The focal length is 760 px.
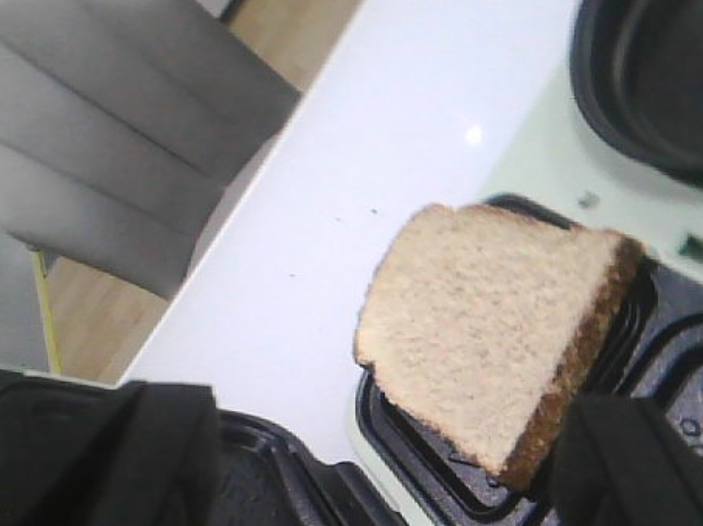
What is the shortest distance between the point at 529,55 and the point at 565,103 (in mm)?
148

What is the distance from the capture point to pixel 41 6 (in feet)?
4.145

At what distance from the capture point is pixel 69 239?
4.270 feet

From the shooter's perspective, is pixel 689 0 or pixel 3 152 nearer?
pixel 689 0

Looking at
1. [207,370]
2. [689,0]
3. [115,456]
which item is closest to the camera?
[115,456]

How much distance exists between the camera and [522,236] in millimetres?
297

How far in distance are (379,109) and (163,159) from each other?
875 mm

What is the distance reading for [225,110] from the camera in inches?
53.16

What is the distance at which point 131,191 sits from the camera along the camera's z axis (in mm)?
1386

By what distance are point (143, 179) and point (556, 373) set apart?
1231mm

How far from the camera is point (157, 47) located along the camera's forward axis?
1264mm

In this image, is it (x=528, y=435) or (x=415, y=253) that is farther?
(x=415, y=253)

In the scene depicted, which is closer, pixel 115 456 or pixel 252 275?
pixel 115 456

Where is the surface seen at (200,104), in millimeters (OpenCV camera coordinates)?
(-261, -275, 1344)

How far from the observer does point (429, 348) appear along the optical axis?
0.971 feet

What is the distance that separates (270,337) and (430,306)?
296 mm

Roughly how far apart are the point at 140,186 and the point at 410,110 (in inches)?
36.21

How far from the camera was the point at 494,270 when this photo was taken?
0.295m

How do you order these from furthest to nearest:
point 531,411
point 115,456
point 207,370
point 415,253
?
point 207,370 → point 415,253 → point 531,411 → point 115,456

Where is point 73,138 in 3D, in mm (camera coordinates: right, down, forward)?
(-472, -211, 1334)

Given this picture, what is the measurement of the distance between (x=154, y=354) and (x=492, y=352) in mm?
488

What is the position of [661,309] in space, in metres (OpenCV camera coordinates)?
(0.117, 0.018, 0.283)

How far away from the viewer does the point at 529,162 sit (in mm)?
365
